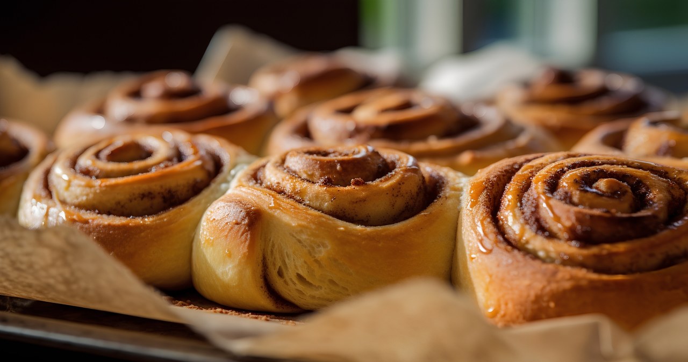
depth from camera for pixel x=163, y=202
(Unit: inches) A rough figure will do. Around 13 inches.
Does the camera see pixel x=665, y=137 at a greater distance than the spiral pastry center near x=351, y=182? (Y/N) Y.
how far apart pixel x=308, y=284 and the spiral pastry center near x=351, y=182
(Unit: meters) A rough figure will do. Around 0.03 meters.
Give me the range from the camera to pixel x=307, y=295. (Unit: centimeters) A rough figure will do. Around 30 centimeters.
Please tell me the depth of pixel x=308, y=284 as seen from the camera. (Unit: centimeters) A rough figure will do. Around 30 centimeters.
